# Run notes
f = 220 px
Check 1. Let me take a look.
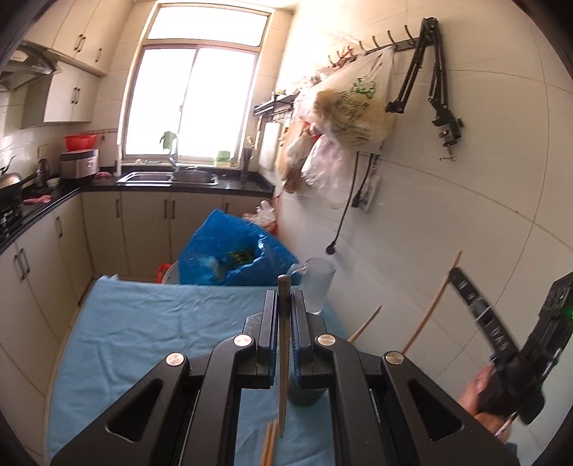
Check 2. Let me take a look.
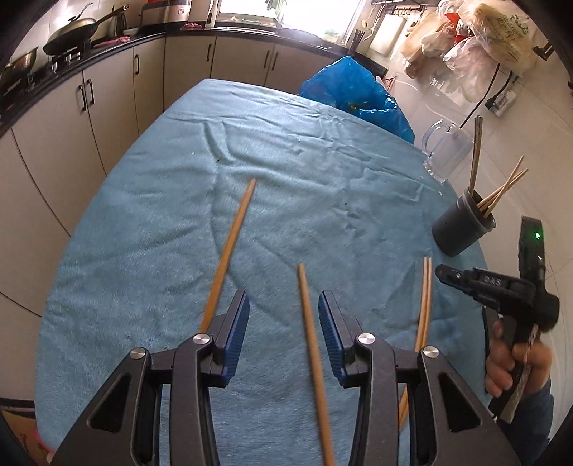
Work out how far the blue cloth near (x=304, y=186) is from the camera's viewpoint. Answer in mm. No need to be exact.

276 millimetres

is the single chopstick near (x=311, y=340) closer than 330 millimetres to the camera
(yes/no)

Yes

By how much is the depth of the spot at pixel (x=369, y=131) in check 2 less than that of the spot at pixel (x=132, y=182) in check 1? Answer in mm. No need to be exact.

754 millimetres

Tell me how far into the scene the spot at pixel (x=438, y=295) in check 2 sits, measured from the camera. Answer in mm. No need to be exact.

247 millimetres

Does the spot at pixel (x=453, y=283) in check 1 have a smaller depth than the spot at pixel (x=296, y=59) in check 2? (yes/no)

Yes

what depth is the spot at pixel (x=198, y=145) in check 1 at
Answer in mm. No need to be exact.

1752 millimetres

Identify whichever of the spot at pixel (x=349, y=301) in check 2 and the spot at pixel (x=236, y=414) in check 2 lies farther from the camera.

The spot at pixel (x=349, y=301) in check 2

